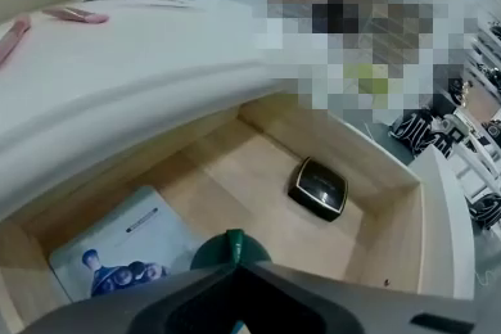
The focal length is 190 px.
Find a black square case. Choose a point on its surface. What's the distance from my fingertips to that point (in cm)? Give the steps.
Where the fingertips would meet: at (247, 256), depth ≈ 11.0 cm
Black square case: at (317, 189), depth ≈ 21.4 cm
Forward = object depth − fingertip depth = 21.4 − 11.0 = 10.4 cm
Right of the fingertips ≈ 8.9 cm
Down from the fingertips ≈ -2.7 cm
Distance = √(forward² + right² + down²) = √(10.4² + 8.9² + (-2.7)²) = 14.0 cm
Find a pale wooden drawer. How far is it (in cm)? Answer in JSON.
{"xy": [392, 221], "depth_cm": 18.8}
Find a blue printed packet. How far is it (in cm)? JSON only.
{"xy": [116, 249], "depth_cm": 14.1}
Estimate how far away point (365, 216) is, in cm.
22.6
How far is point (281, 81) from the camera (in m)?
0.13
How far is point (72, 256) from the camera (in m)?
0.12
